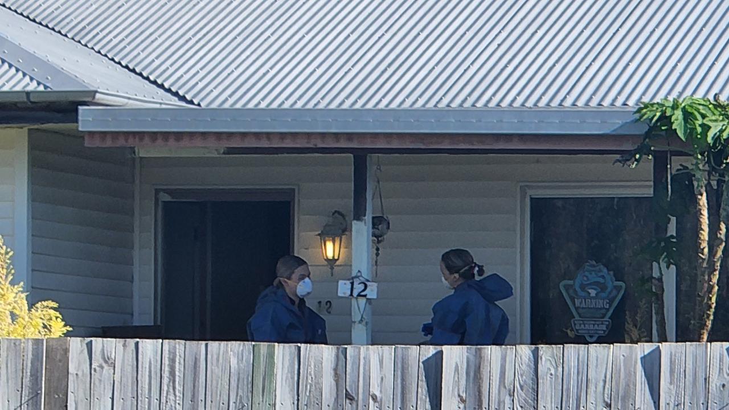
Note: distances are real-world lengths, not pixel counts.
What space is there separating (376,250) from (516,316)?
1141 mm

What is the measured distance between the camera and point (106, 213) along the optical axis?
19750 mm

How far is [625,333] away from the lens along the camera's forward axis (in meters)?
18.8

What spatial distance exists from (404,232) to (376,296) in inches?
57.7

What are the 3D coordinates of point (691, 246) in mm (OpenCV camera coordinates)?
(2224, 285, 18453)

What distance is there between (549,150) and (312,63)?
2.33 metres

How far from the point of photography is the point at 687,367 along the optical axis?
40.5 ft

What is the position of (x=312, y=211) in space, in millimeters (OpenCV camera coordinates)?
(-382, 49, 20094)

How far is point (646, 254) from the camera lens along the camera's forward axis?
641 inches

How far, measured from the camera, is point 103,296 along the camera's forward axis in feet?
64.2

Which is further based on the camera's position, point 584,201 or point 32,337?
point 584,201

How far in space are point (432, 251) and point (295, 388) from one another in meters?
7.01

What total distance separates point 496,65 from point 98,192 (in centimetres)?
312

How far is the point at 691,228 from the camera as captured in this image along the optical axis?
1859 cm

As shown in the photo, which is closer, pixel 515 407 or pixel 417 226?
pixel 515 407

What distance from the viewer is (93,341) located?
1306 cm

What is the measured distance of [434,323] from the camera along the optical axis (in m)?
16.3

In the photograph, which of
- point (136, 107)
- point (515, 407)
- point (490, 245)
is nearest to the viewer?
point (515, 407)

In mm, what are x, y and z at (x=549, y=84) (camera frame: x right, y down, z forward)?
(1202, -781, 17562)

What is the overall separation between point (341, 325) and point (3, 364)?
275 inches

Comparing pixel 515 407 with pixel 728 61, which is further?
pixel 728 61

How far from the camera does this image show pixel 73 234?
18703 millimetres

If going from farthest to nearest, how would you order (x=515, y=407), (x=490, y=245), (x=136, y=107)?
(x=490, y=245), (x=136, y=107), (x=515, y=407)
